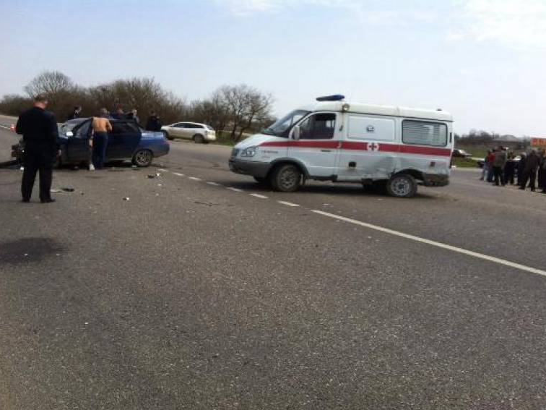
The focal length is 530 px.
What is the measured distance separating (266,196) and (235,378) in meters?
8.84

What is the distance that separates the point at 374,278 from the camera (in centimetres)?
576

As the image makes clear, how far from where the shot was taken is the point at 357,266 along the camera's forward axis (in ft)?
20.5

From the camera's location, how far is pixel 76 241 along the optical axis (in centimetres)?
690

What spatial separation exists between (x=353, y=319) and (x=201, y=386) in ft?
5.44

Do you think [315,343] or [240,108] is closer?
[315,343]

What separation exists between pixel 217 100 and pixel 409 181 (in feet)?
207

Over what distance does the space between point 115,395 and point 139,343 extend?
0.73 metres

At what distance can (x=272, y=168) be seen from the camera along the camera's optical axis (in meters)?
12.8

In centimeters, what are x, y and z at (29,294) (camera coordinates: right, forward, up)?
(-221, 486, -81)

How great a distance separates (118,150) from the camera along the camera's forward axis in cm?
1632

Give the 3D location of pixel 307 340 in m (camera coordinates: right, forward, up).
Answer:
(0.26, 4.05, -1.03)

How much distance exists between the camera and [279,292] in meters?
5.16

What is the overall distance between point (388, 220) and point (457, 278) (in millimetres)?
3920

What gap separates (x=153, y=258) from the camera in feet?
20.4

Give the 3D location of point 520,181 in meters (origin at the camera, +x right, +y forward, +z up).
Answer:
(10.54, 22.46, 0.98)

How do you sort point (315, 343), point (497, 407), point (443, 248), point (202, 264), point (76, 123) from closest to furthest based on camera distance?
point (497, 407)
point (315, 343)
point (202, 264)
point (443, 248)
point (76, 123)

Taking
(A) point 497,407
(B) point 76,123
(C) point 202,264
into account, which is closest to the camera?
(A) point 497,407

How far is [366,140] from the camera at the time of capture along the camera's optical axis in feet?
42.2

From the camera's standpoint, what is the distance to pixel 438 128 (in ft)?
43.7

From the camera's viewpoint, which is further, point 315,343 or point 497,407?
point 315,343

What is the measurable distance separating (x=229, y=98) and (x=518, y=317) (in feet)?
237

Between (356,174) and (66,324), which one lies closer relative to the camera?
(66,324)
